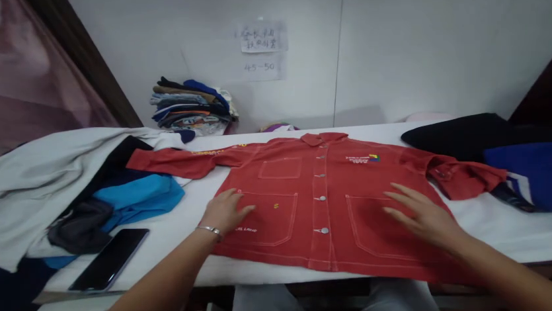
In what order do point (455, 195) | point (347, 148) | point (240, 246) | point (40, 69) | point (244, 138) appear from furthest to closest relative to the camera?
point (40, 69)
point (244, 138)
point (347, 148)
point (455, 195)
point (240, 246)

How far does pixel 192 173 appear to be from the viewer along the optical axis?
0.697m

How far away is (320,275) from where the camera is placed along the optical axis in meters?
0.372

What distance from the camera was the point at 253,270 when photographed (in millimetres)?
390

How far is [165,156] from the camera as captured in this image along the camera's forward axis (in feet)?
2.283

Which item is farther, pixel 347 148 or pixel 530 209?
pixel 347 148

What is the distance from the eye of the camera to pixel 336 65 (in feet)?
4.760

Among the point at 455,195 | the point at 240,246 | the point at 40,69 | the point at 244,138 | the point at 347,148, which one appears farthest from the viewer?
the point at 40,69

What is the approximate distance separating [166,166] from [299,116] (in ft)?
4.050

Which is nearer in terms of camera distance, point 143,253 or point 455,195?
point 143,253

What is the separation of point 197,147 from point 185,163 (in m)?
0.251

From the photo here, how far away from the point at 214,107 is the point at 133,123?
1.321 m

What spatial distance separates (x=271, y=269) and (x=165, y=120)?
1.278 meters

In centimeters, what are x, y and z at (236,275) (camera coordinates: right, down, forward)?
(-7.6, 30.2, 38.8)

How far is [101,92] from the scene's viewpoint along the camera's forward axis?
5.837 feet

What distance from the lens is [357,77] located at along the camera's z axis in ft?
5.015

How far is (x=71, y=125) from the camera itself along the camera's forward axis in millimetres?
1491

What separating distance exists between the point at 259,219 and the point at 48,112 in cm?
155.9

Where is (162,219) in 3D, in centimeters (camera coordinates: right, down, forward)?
(-30.1, 22.6, 54.7)

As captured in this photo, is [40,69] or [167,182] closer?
[167,182]

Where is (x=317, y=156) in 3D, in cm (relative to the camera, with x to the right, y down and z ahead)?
(15.4, 0.5, 76.3)

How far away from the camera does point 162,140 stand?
75.6 centimetres

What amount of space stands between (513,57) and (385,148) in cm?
170.1
